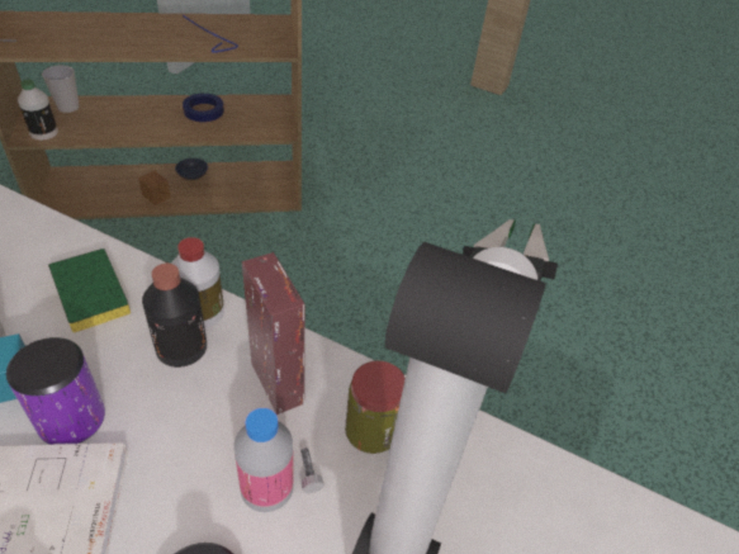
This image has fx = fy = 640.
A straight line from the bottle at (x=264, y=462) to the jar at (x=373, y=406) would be 13 cm long.
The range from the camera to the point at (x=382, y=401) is 67 cm.
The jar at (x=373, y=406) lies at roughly 67 cm from the camera.
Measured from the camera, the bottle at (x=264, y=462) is 62 cm away.
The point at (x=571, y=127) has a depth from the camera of 242 cm.
